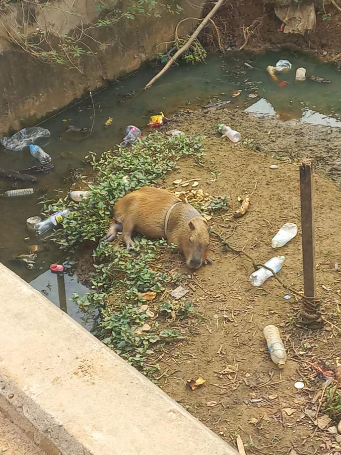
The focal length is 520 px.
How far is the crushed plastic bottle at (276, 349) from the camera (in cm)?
409.0
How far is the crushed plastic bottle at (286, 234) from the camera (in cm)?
532.8
